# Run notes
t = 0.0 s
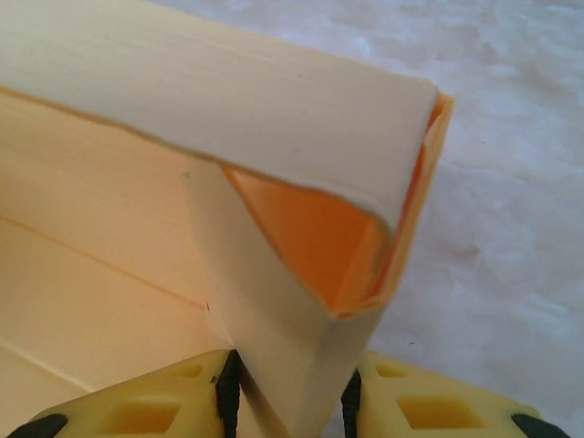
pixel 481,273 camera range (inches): 6.4
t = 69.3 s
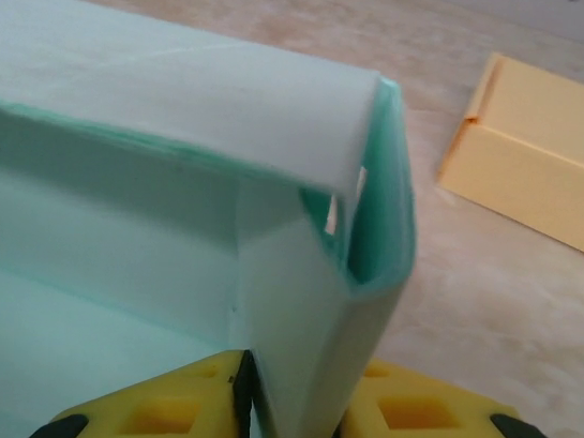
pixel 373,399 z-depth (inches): 2.7
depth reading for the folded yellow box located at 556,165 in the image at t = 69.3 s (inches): 7.6
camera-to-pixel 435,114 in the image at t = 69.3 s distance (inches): 11.1
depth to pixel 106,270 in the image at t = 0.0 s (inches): 5.9
